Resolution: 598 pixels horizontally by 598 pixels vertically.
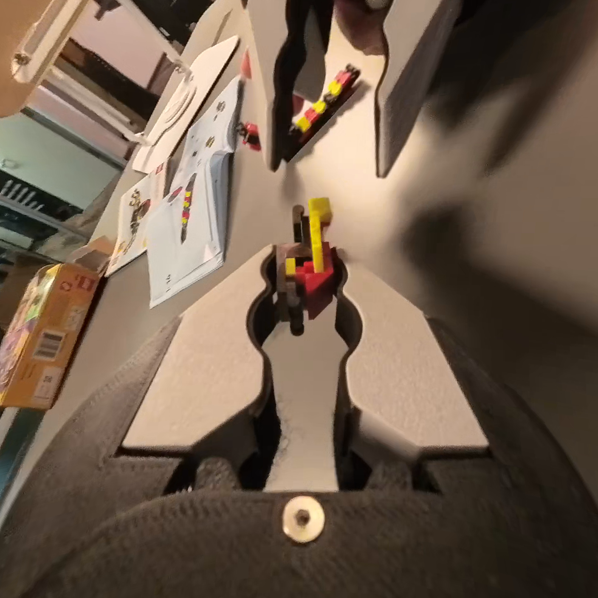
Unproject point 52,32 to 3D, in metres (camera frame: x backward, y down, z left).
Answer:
(-0.377, -0.297, 0.273)

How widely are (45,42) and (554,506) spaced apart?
0.55 meters

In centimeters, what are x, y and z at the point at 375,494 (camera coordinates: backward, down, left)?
(-5.4, 3.0, -1.2)

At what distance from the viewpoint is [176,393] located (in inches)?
2.96

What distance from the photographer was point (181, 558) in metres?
0.05

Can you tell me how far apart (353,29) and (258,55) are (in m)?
0.08

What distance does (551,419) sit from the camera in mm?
103

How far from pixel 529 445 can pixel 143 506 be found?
0.222 feet

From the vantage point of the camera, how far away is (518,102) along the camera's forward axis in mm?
148

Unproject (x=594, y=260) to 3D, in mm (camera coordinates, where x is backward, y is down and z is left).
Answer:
(-110, -13, -97)

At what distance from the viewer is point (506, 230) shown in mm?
132

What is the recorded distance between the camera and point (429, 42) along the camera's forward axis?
4.49 inches

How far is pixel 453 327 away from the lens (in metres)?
0.13

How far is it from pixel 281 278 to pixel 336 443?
0.08 meters

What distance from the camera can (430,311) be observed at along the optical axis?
0.461 feet

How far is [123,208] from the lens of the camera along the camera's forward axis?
462mm
